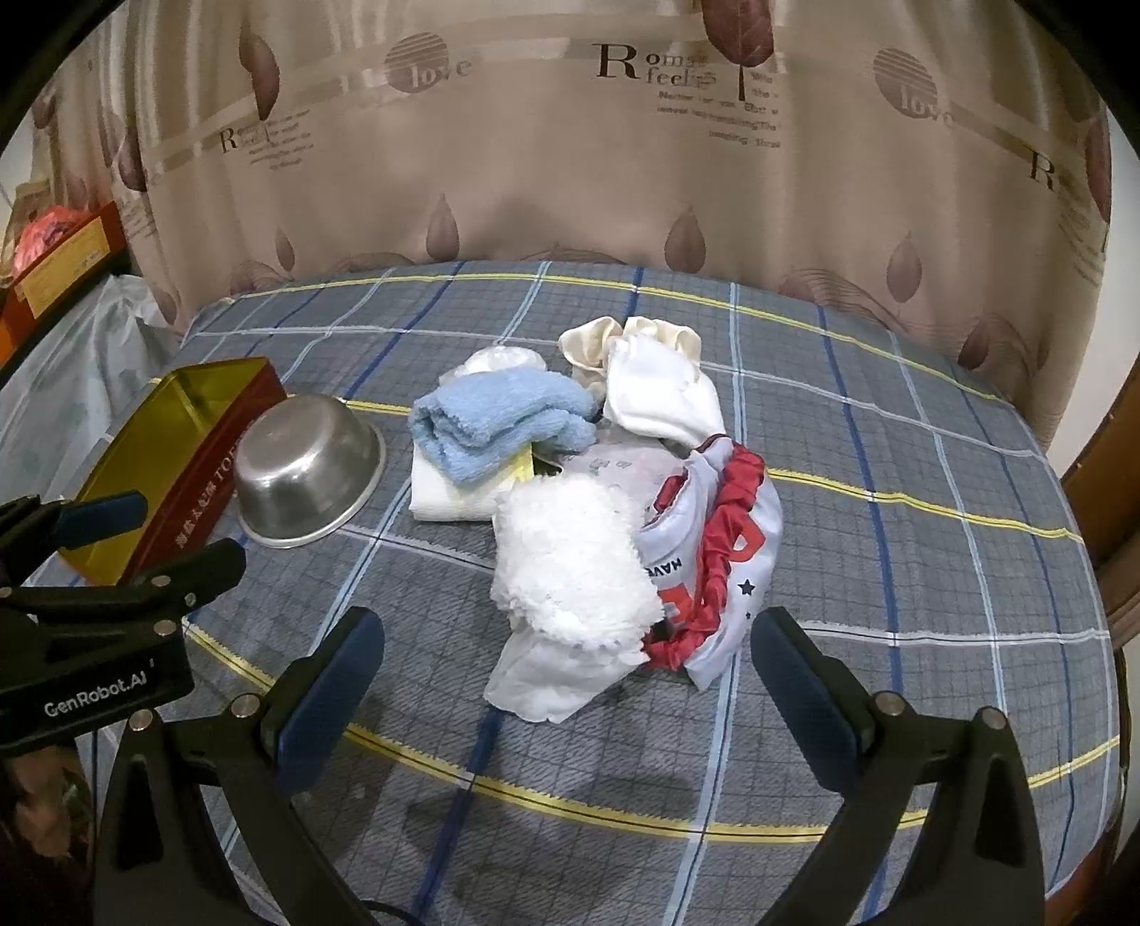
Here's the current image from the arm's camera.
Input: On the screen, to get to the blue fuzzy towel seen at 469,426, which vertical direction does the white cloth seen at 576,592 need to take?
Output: up
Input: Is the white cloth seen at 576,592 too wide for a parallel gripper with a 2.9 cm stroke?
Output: yes
